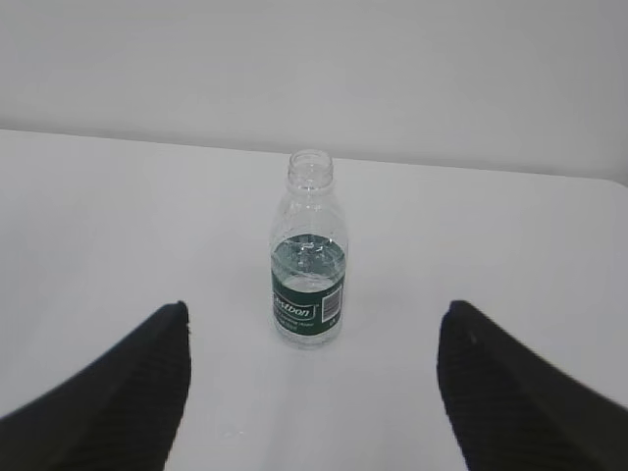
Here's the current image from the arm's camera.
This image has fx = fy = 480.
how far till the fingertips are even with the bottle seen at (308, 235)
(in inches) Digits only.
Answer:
7.6
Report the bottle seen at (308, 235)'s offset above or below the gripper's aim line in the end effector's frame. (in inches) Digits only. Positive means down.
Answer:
2.9
